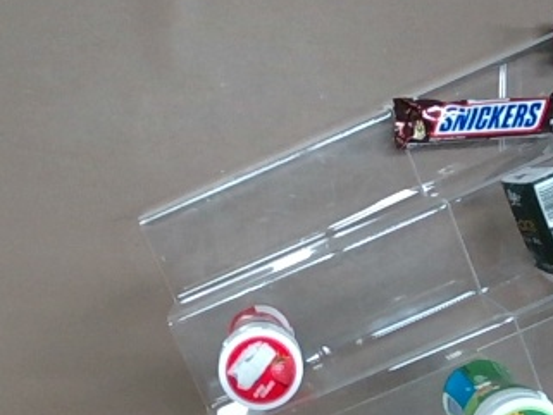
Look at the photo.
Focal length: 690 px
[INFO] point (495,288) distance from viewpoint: 58 cm
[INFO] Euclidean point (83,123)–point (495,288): 38 cm
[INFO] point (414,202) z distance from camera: 57 cm
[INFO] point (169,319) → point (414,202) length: 22 cm
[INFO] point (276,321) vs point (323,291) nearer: Point (276,321)
